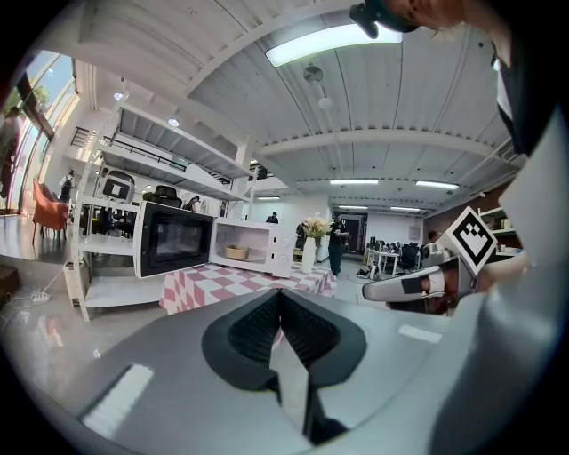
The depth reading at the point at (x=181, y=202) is 1.64 m.
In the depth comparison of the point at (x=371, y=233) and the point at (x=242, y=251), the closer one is the point at (x=242, y=251).
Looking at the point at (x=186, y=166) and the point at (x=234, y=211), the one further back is the point at (x=186, y=166).
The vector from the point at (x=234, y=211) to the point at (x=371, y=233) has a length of 5.05 m.
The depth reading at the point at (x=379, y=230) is 4.61 m.
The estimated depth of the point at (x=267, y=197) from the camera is 5.25 m.
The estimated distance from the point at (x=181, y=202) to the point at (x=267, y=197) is 3.79 m.
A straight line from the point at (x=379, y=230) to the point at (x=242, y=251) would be 5.68 m long.
